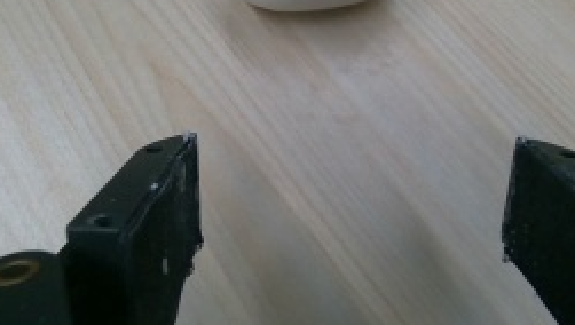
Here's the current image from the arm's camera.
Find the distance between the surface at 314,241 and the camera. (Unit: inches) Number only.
5.1
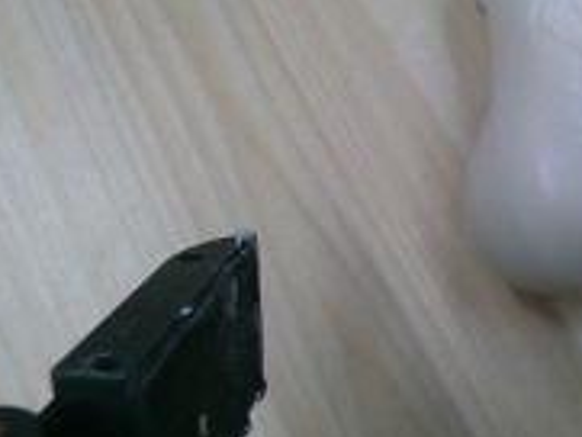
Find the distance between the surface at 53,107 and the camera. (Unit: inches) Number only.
6.5
